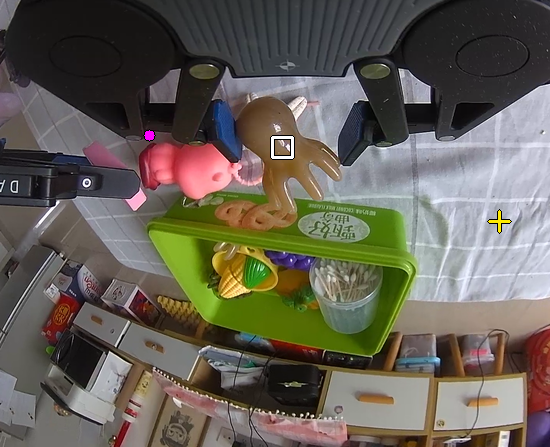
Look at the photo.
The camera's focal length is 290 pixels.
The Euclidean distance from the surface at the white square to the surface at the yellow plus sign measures 22.0 centimetres.
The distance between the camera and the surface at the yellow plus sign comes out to 20.9 centimetres.
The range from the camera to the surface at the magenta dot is 26.5 centimetres.
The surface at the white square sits 13.3 centimetres from the camera.
